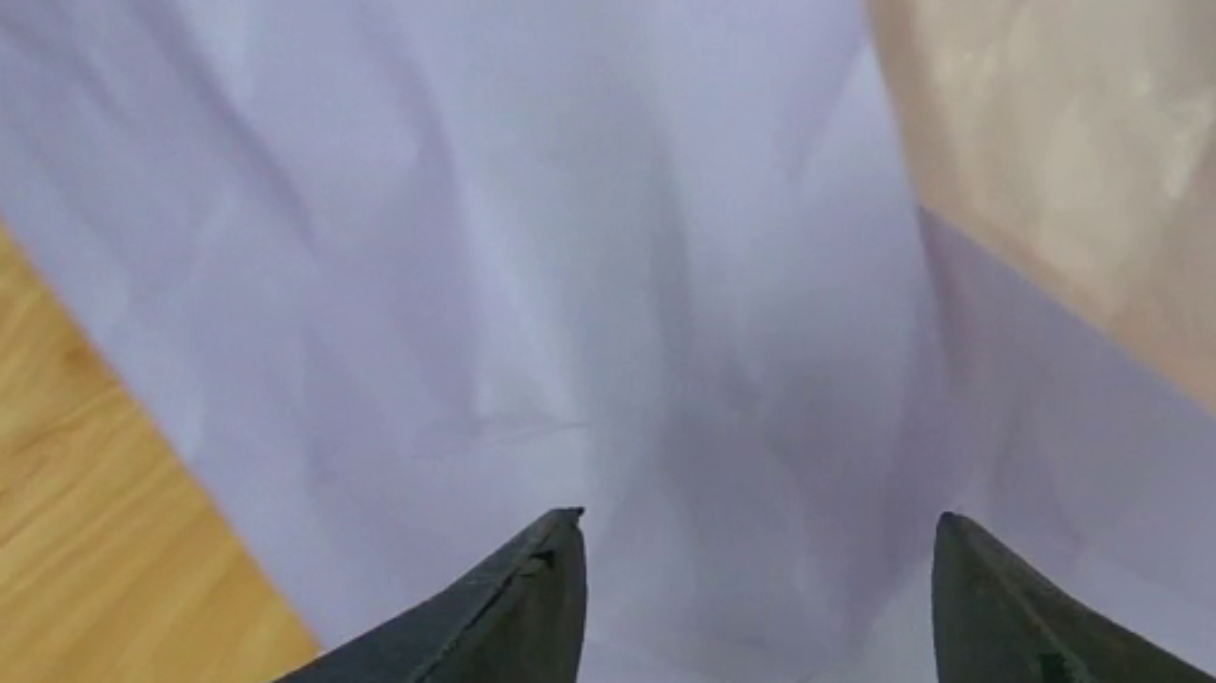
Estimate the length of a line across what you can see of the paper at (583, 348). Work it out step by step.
Real span ≈ 15.5 cm
Edges: (304, 613), (879, 70)
Span in pixels = √((879 − 304)² + (613 − 70)²) = 791 px
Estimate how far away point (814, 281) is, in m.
0.182
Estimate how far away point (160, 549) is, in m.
0.251
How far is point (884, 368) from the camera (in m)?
0.187
